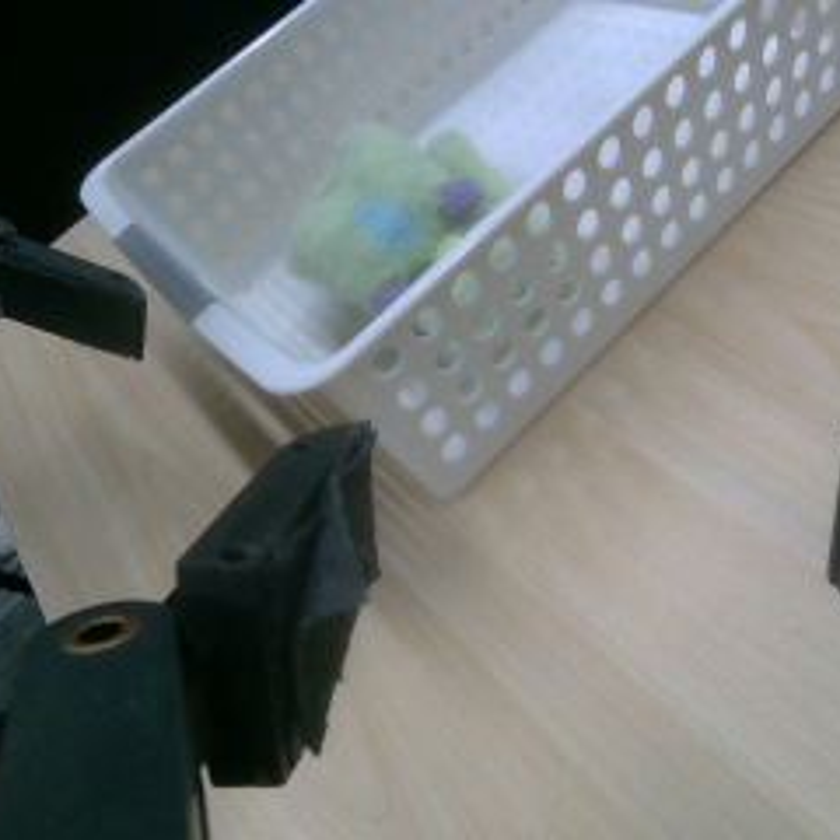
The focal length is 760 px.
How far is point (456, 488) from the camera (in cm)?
25.5
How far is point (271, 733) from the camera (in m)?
0.068
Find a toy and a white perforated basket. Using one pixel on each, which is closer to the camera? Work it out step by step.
Toy: at (393, 208), depth ≈ 27.5 cm
White perforated basket: at (642, 106), depth ≈ 22.1 cm
Depths: 22.1 < 27.5
Closer to the camera: white perforated basket
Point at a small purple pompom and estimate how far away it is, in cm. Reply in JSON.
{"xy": [460, 194], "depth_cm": 27.6}
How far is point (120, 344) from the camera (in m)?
0.221
